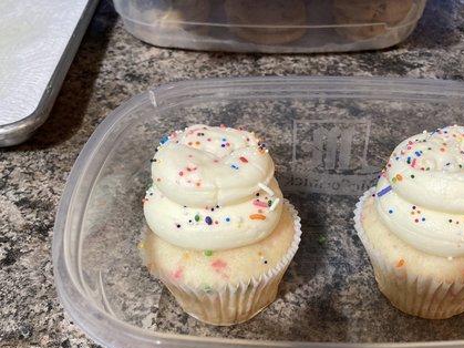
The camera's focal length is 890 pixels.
grip width for the cupcake at (218, 223): 64 mm
depth of the paper cupcake liner at (425, 286): 380 mm
